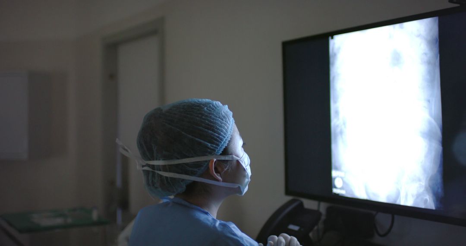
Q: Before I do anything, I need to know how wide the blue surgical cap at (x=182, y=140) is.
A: 22.7 cm
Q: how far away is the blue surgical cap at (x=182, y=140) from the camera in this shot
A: 109.2 cm
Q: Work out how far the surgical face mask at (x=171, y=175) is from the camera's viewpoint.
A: 110.1 cm
